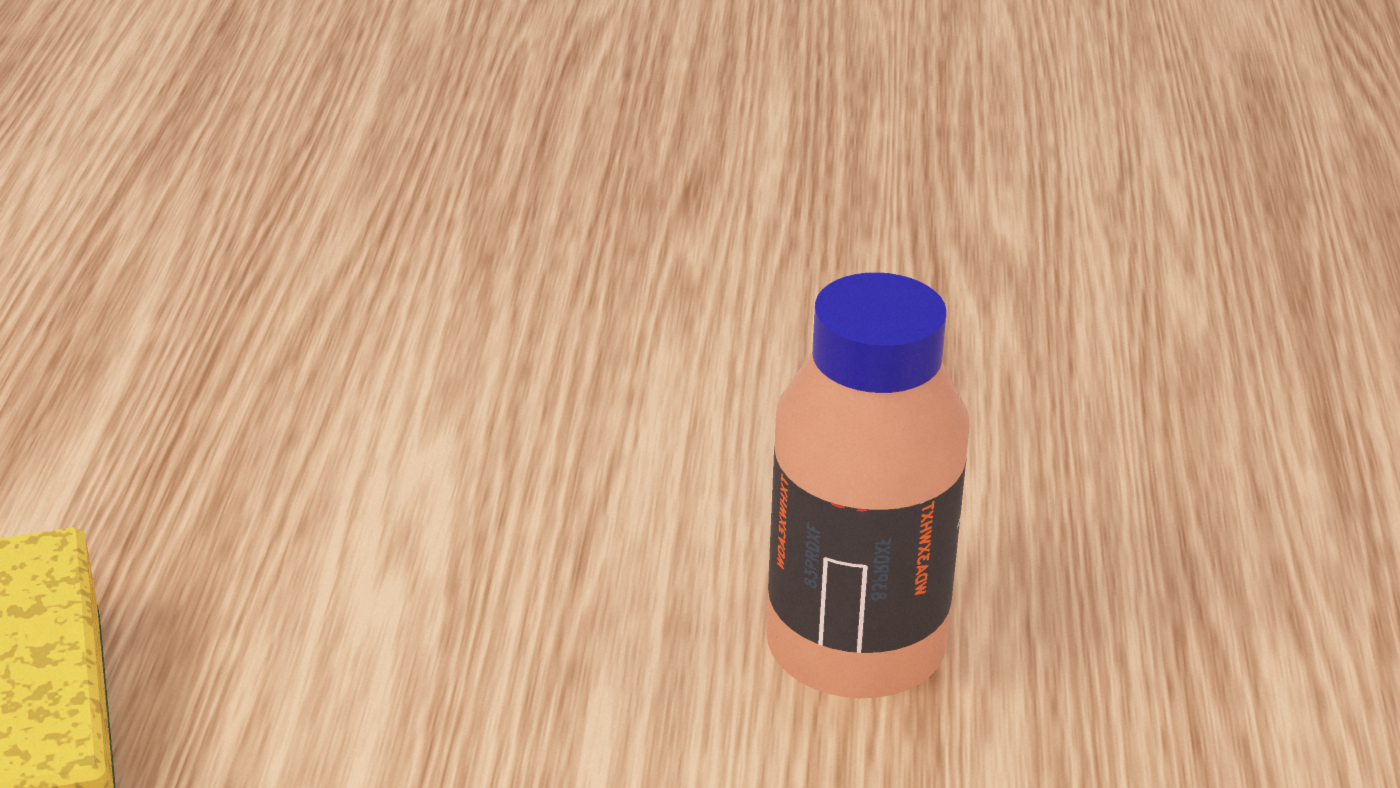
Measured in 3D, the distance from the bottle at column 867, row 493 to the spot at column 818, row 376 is 2.9 centimeters.
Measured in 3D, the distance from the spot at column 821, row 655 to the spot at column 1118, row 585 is 9.0 centimeters.
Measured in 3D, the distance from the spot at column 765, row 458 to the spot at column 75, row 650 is 20.1 centimeters.
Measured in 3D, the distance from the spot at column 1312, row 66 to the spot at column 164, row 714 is 48.9 centimeters.
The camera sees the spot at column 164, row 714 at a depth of 55.8 centimeters.
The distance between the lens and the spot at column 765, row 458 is 64.4 centimeters.
